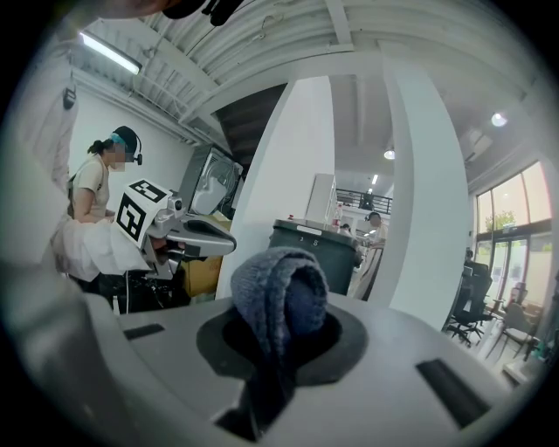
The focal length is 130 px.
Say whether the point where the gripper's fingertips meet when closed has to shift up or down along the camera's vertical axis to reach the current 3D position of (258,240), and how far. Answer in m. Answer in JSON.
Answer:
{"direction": "down", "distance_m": 0.077}

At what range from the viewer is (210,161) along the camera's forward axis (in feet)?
4.430

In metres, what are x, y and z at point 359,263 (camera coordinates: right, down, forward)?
(0.438, 0.227, 0.678)

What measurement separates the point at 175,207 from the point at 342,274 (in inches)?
28.25

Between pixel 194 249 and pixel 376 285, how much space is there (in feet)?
1.908

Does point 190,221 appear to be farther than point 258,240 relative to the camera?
No

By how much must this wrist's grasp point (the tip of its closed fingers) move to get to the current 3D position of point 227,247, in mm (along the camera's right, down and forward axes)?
(-78, -16, 85)

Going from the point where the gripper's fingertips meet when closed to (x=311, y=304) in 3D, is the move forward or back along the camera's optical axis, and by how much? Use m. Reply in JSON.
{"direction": "back", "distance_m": 0.033}

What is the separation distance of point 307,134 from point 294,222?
1.211 metres

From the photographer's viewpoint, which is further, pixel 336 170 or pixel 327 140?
pixel 336 170

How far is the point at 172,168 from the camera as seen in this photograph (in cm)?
239.7

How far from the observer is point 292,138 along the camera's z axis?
1.084 metres

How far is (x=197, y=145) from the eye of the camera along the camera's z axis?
2525 mm

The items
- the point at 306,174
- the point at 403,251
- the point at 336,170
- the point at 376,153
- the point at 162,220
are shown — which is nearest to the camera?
the point at 162,220

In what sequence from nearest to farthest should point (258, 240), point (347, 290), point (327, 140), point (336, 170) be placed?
point (347, 290) → point (258, 240) → point (327, 140) → point (336, 170)

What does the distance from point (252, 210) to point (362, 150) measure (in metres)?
5.178

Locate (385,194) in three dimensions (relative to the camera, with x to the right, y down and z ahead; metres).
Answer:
(4.863, -1.394, 5.255)

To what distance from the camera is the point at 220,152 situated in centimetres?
142.0

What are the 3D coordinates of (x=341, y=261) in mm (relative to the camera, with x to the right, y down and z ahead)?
(301, 193, 627)

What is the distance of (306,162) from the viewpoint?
147.4cm

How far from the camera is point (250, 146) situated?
1951 mm

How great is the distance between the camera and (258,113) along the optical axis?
1520 mm

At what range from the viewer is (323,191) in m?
1.744

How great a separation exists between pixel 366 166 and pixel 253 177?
5574 mm

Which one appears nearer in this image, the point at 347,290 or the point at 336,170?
the point at 347,290

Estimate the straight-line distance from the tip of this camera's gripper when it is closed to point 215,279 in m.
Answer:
0.945

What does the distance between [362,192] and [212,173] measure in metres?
6.053
